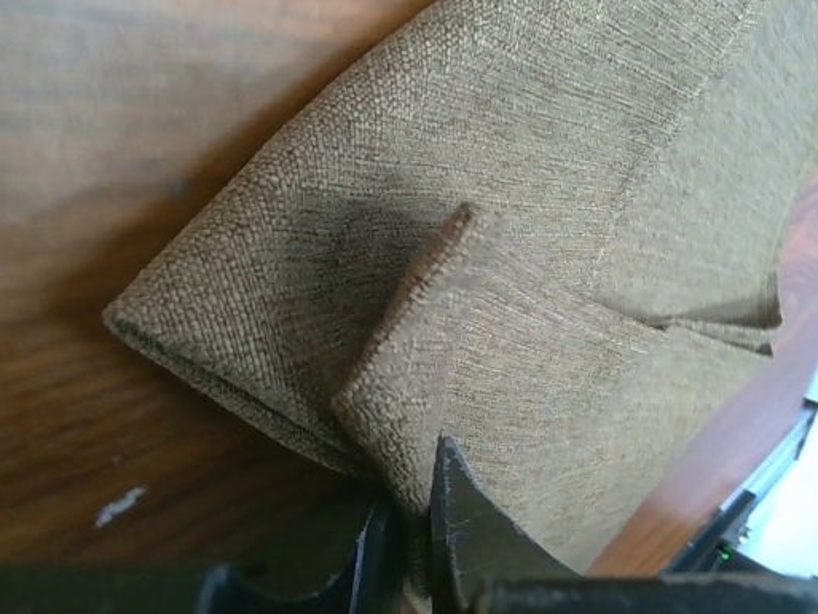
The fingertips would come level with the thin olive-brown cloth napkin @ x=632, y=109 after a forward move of 3.2 inches.
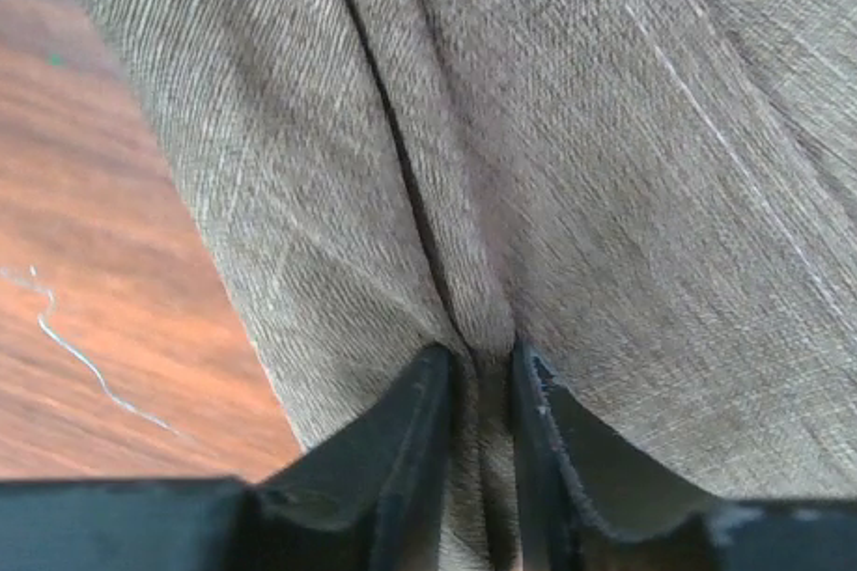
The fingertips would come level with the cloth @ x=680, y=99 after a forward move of 0.5 inches.
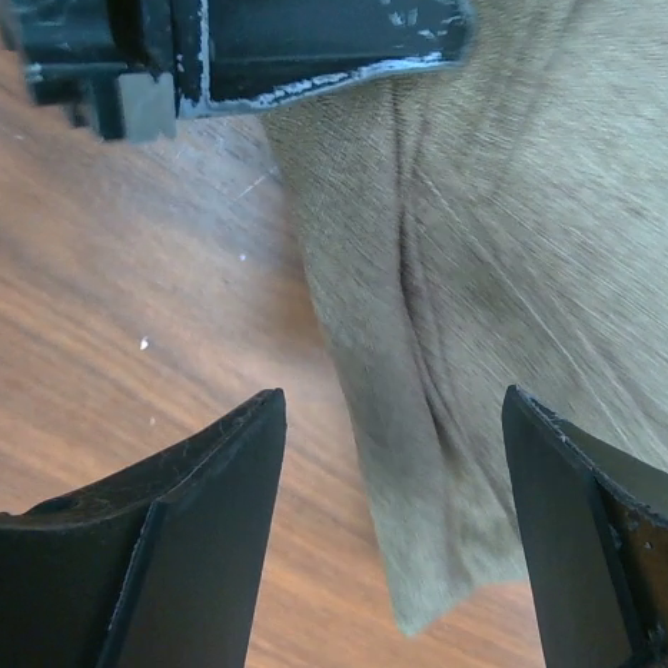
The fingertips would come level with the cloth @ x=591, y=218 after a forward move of 2.2 inches.
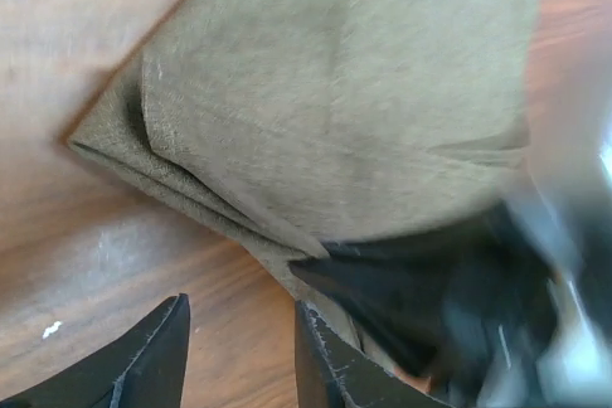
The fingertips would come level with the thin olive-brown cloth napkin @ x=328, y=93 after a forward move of 5.6 inches.
